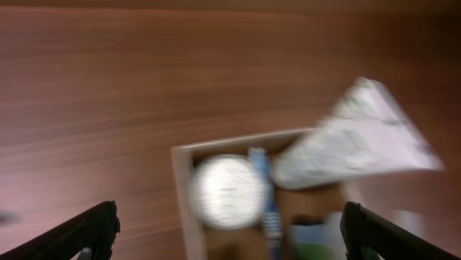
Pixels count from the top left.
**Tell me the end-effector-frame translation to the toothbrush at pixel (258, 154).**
1.4 inches right; 3.5 inches down; 7.5 inches forward

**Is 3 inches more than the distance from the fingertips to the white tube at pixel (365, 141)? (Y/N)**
N

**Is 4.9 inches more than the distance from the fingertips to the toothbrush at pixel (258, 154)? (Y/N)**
N

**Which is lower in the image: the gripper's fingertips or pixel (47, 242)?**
pixel (47, 242)

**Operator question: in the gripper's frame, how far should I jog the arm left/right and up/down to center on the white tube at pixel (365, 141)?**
4.5 inches right; 0.9 inches down

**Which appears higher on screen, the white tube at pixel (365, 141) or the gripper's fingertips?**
the white tube at pixel (365, 141)

